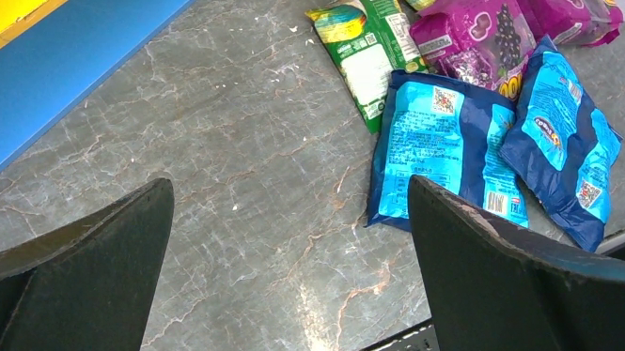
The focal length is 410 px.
(1) Which way must the purple candy bag seen at (471, 32) move to be centred horizontally in the photo, right or left?
Solution: left
(2) relative to the purple candy bag seen at (471, 32), is the smaller green packet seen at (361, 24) left or right in the picture?
Solution: left
(3) Is a 140 millimetres forward movement of the gripper going to overshoot the smaller green packet with the fingertips? Write 1 for yes and 0 for no.
Solution: 0
(4) do the fingertips undershoot the purple candy bag seen at (471, 32) when the gripper goes 200 millimetres forward? Write 1 for yes and 0 for no.
Solution: 1
